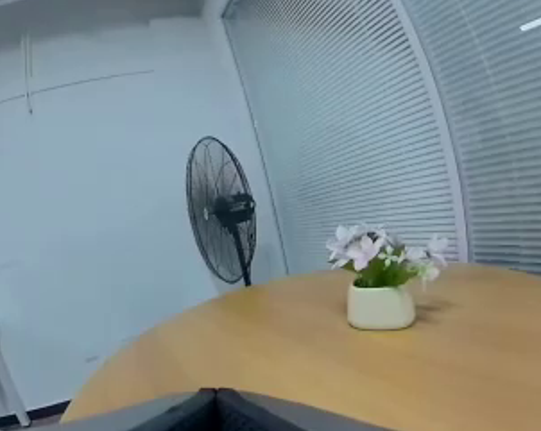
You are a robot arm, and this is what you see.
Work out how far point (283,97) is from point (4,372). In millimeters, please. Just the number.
2391
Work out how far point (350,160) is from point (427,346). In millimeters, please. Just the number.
882
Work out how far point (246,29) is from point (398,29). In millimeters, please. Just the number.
1063
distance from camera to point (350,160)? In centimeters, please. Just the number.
114.0
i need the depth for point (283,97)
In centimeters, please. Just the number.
141.7
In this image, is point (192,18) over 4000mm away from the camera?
Nope
